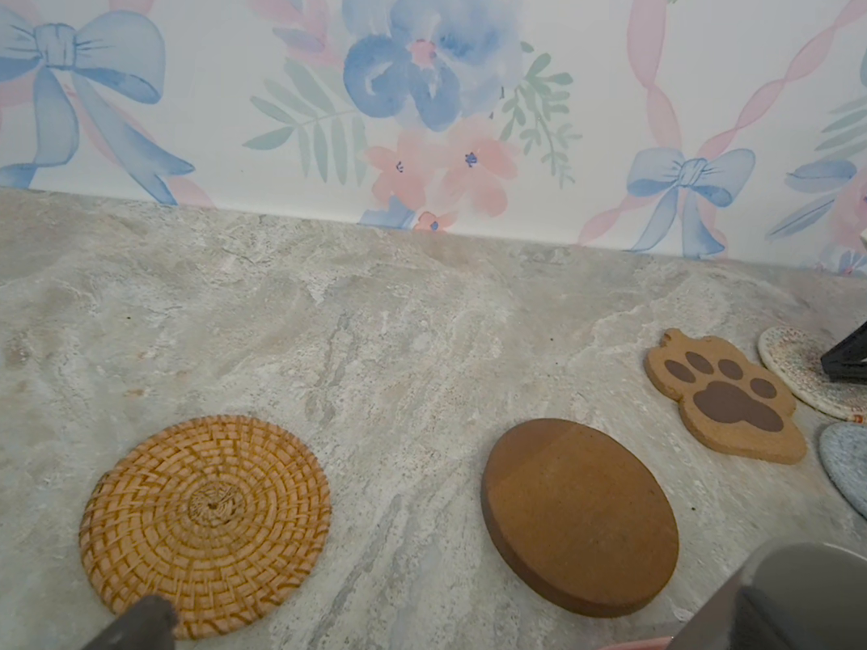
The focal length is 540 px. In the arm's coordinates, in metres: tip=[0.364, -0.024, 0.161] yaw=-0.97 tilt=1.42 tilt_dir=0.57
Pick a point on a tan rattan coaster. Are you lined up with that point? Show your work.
Tan rattan coaster: at (208, 515)
Going straight down, the gripper lands: below the image
Offset right in the image: about -0.081 m
Offset up in the image: about 0.110 m
Image right, in the arm's axes = (cos(yaw), sin(yaw)) = (cos(-0.97), sin(-0.97)) = (0.565, -0.825)
Image up, in the arm's axes = (-sin(yaw), cos(yaw)) = (0.825, 0.565)
Move = offset right * image right + offset up * image up = -0.081 * (0.565, -0.825) + 0.110 * (0.825, 0.565) = (0.045, 0.129) m
Target = tip + move = (0.364, -0.024) + (0.045, 0.129) = (0.409, 0.105) m
Distance to move = sqrt(0.045^2 + 0.129^2) = 0.137 m
Lined up (within 0.02 m)? 0.137 >= 0.02, so no
